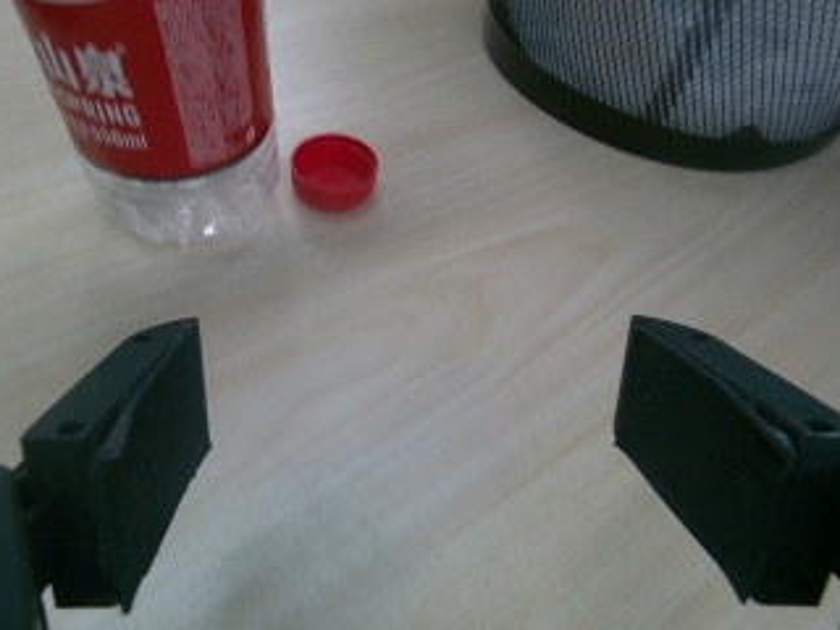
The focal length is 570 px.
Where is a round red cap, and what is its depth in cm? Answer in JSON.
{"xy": [334, 164], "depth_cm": 22.3}
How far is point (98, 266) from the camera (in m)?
0.19
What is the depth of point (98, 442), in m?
0.07
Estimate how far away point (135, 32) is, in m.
0.13
